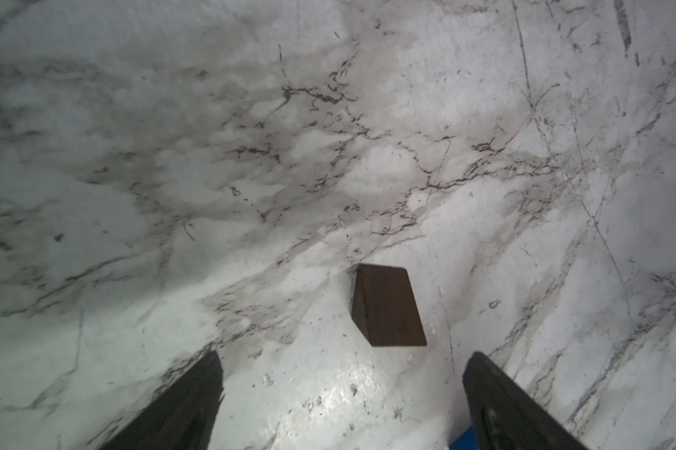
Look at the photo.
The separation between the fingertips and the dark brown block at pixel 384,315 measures 41 mm.
